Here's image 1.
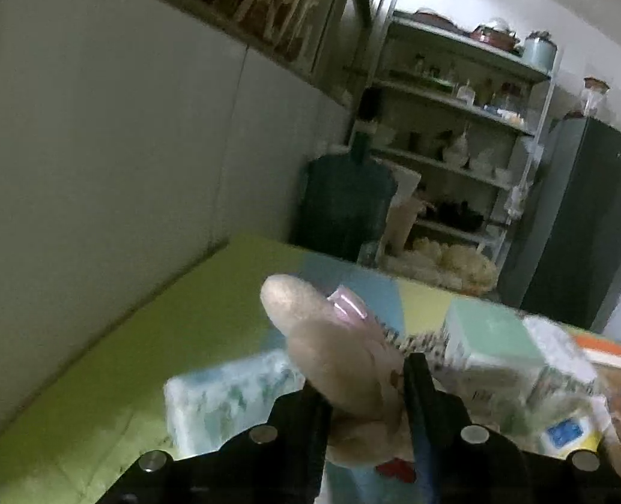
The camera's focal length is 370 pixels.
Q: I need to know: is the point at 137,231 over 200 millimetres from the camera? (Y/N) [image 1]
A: Y.
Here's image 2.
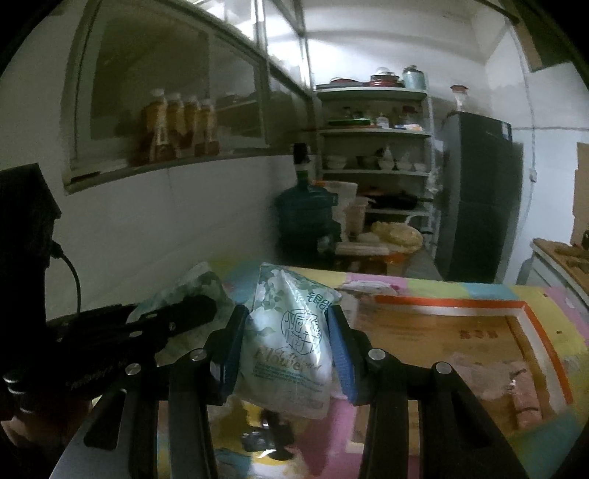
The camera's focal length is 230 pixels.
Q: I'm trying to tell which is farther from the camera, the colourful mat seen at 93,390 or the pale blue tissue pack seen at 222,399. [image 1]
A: The colourful mat.
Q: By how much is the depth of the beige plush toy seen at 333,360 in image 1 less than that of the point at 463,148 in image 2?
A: 1115 millimetres.
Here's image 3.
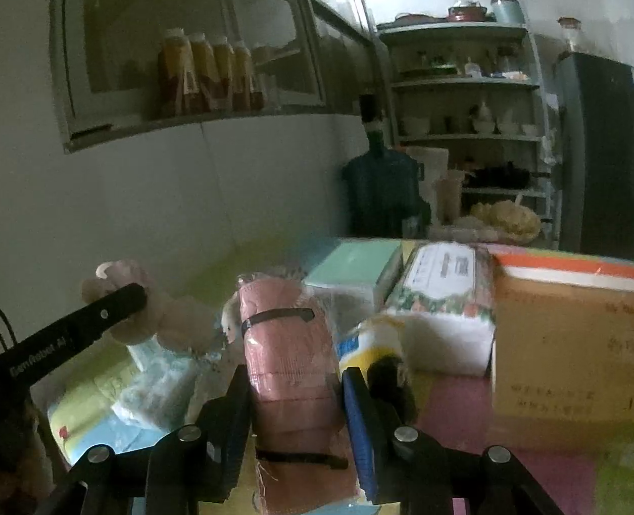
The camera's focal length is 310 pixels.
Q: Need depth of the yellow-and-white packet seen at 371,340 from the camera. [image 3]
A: Approx. 173 millimetres.
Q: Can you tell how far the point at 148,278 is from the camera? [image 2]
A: Approx. 420 millimetres.
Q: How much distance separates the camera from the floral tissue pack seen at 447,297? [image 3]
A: Approx. 206 millimetres.
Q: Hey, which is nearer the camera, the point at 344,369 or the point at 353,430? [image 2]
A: The point at 344,369.
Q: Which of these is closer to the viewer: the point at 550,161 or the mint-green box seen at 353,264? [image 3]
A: The mint-green box seen at 353,264.
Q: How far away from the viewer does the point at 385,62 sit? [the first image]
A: Approx. 2031 millimetres.
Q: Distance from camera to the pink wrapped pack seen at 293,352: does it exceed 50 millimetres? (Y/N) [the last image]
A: Y.
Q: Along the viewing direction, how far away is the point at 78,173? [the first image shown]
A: Approx. 207 millimetres.
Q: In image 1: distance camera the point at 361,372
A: Approx. 96 millimetres.
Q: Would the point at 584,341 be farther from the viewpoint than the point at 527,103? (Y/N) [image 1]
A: N.
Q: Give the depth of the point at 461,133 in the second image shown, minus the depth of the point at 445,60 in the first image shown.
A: -803 millimetres.
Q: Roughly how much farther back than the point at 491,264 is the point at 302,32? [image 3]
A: Approx. 779 millimetres.
